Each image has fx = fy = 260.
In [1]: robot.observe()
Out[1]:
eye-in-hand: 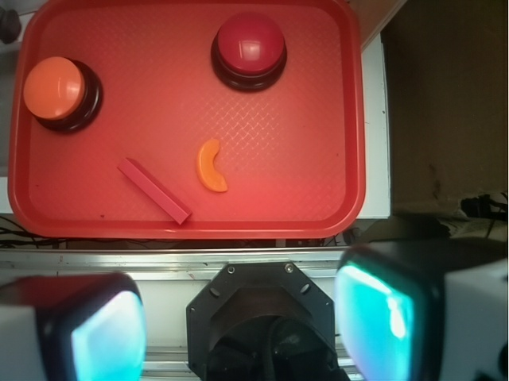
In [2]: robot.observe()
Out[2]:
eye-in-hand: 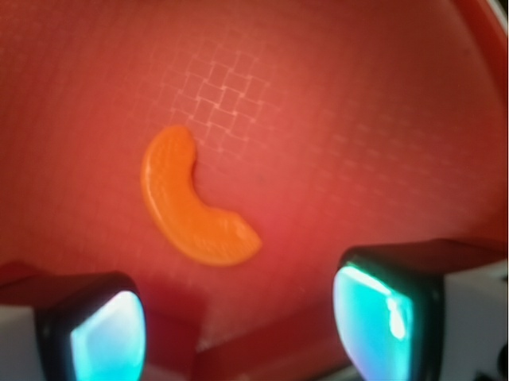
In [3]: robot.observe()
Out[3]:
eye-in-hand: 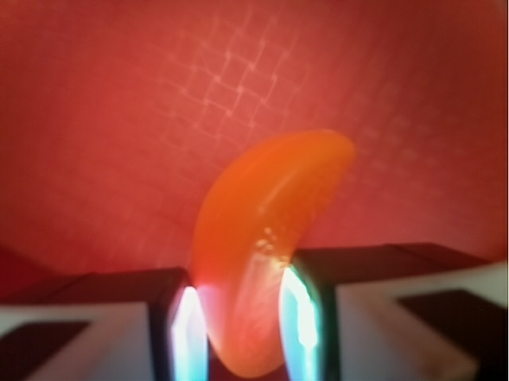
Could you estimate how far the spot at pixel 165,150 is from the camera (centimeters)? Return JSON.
{"estimate_cm": 8.6}
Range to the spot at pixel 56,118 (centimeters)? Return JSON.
{"estimate_cm": 8.6}
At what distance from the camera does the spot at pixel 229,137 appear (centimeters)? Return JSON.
{"estimate_cm": 8.6}
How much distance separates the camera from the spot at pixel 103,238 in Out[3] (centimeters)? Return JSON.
{"estimate_cm": 9.0}
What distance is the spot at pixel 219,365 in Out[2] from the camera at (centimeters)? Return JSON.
{"estimate_cm": 10.5}
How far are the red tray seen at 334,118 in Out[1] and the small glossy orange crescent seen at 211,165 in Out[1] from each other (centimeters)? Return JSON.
{"estimate_cm": 15.4}
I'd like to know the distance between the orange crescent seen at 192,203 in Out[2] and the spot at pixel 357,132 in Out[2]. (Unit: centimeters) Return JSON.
{"estimate_cm": 7.5}
